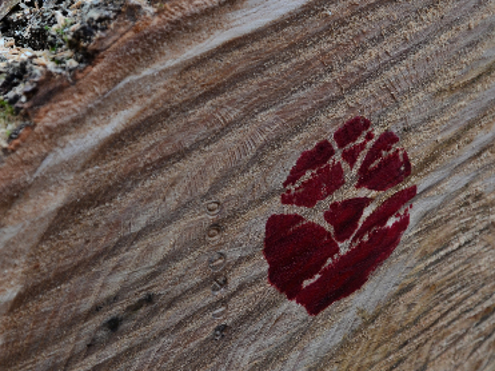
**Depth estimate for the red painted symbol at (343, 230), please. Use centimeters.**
47.3

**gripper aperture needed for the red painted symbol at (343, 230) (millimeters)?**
73

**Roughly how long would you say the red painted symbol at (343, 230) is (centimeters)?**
10.9

